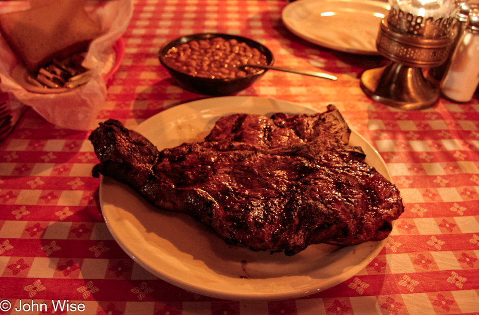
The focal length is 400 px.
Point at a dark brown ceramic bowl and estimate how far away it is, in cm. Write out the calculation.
Location: (210, 82)
Edge pixels: (160, 62), (270, 65)
Size in pixels = sqrt((270 - 160)**2 + (65 - 62)**2) = 110 px
Actual size ~ 14.5 cm
Depth = focal length * actual size / size in pixels = 400 * 14.5 / 110 = 52.7 cm
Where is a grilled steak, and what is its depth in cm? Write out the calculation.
Location: (260, 181)
Edge pixels: (97, 153), (402, 204)
Size in pixels = sqrt((402 - 97)**2 + (204 - 153)**2) = 309 px
Actual size ~ 29.7 cm
Depth = focal length * actual size / size in pixels = 400 * 29.7 / 309 = 38.4 cm
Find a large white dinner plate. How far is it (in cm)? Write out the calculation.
Location: (200, 244)
Edge pixels: (102, 177), (348, 278)
Size in pixels = sqrt((348 - 102)**2 + (278 - 177)**2) = 266 px
Actual size ~ 24.2 cm
Depth = focal length * actual size / size in pixels = 400 * 24.2 / 266 = 36.4 cm
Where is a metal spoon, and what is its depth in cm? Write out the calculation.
Location: (291, 70)
Edge pixels: (238, 65), (337, 77)
Size in pixels = sqrt((337 - 238)**2 + (77 - 65)**2) = 100 px
Actual size ~ 13.9 cm
Depth = focal length * actual size / size in pixels = 400 * 13.9 / 100 = 55.6 cm
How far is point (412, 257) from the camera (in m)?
0.389
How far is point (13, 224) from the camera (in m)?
0.393
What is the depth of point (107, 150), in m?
0.391
